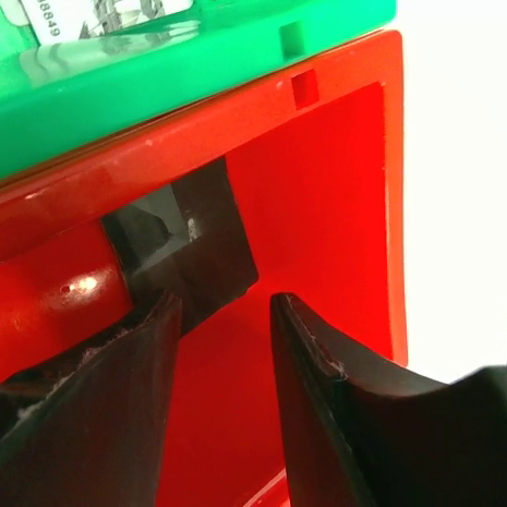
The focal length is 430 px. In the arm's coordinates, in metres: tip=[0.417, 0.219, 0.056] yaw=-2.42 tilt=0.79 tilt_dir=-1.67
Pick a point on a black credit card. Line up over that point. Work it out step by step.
Black credit card: pixel (185, 246)
Spot straight below the gripper: (176, 263)
Error right in the image ≈ 0.005 m
Error up in the image ≈ 0.006 m
Image right, in the arm's axes = (cos(yaw), sin(yaw)) = (cos(-2.42), sin(-2.42)) = (-0.751, -0.661)
Image up, in the arm's axes = (-sin(yaw), cos(yaw)) = (0.661, -0.751)
Move = error right × image right + error up × image up = 0.005 × (-0.751, -0.661) + 0.006 × (0.661, -0.751) = (0.000, -0.008) m
Target = tip + move = (0.417, 0.219) + (0.000, -0.008) = (0.417, 0.211) m
Length of the move = √(0.000² + (-0.008)²) = 0.008 m
Lined up before moving (within 0.02 m)? 0.008 < 0.02, so yes
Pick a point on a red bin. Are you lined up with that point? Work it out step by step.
Red bin: pixel (333, 202)
Spot straight below the gripper: (176, 263)
Error right in the image ≈ 0.027 m
Error up in the image ≈ 0.035 m
Image right, in the arm's axes = (cos(yaw), sin(yaw)) = (cos(-2.42), sin(-2.42)) = (-0.751, -0.661)
Image up, in the arm's axes = (-sin(yaw), cos(yaw)) = (0.661, -0.751)
Move = error right × image right + error up × image up = 0.027 × (-0.751, -0.661) + 0.035 × (0.661, -0.751) = (0.003, -0.044) m
Target = tip + move = (0.417, 0.219) + (0.003, -0.044) = (0.420, 0.175) m
Length of the move = √(0.003² + (-0.044)²) = 0.044 m
Lined up (within 0.02 m)? 0.044 ≥ 0.02, so no
